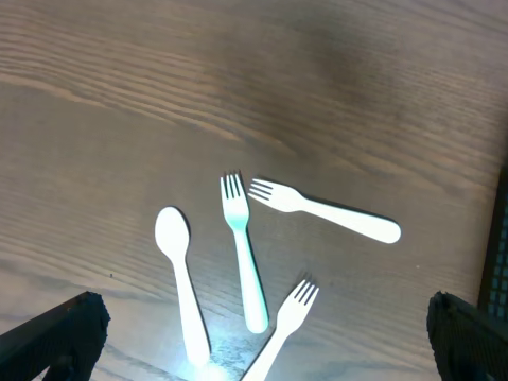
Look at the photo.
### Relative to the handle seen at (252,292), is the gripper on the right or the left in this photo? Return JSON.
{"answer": "right"}

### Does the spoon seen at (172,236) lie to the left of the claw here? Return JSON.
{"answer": true}

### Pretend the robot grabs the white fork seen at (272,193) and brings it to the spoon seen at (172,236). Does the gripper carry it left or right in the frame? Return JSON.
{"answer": "left"}

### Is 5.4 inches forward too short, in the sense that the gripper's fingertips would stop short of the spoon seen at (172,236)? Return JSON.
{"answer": true}

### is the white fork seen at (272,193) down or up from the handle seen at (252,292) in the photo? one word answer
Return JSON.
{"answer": "up"}

